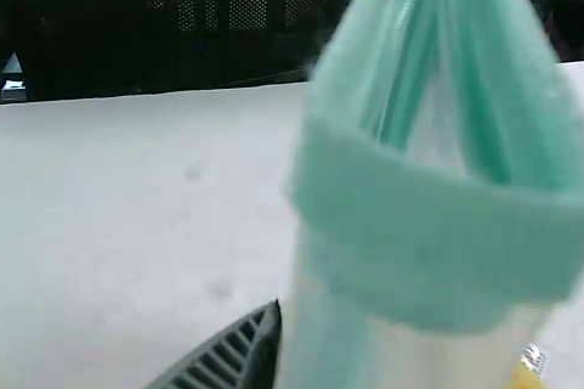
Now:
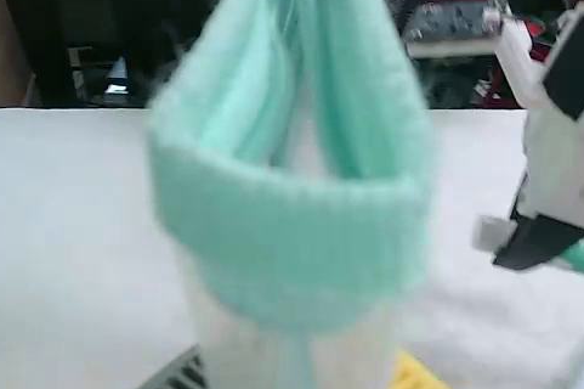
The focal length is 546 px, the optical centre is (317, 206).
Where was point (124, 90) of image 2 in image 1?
[21, 85]
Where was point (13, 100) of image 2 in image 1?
out of view
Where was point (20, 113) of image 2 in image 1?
out of view
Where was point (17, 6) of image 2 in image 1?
out of view
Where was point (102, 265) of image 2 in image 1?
[0, 274]
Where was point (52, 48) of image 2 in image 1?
out of view
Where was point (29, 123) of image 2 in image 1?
out of view
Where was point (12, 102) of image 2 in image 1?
out of view
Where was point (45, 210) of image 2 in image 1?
out of view
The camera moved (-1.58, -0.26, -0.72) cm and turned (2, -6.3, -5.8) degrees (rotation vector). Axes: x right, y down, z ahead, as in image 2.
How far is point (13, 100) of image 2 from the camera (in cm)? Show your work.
Match in image 1: out of view, so can't triangulate
Estimated depth ≈ 116.8 cm
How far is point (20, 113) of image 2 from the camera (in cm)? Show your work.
Match in image 1: out of view, so can't triangulate
Estimated depth ≈ 44.7 cm
